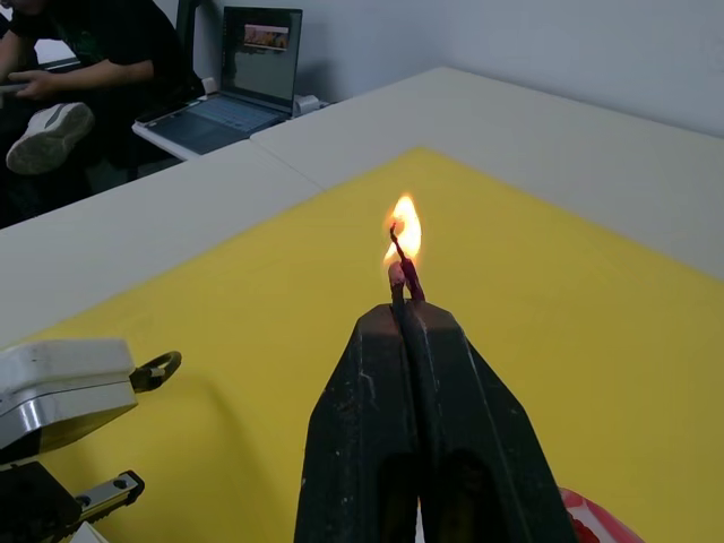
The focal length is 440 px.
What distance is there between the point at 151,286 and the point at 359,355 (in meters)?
0.36

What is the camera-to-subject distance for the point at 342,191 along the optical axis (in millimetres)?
472

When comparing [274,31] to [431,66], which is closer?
[431,66]

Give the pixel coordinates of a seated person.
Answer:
(68,57)

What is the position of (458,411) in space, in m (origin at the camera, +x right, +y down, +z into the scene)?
(0.014, 0.020, 0.062)

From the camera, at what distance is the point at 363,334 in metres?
0.08

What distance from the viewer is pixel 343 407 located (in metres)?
0.07

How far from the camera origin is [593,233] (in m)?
0.37

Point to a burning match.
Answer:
(401,278)

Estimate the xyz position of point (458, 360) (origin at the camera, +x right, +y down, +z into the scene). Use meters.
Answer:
(0.015, 0.014, 0.070)

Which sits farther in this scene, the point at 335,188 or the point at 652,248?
the point at 335,188

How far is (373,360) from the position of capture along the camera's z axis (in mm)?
70

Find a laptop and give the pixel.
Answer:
[244,68]

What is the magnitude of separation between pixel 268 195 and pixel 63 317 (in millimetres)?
225

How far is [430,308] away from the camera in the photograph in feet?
0.29

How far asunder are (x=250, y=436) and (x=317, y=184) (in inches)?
11.99

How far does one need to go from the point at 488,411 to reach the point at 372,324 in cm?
2.6

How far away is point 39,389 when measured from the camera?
13.5 cm

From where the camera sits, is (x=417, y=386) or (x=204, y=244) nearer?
(x=417, y=386)

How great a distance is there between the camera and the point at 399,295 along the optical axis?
0.10 m
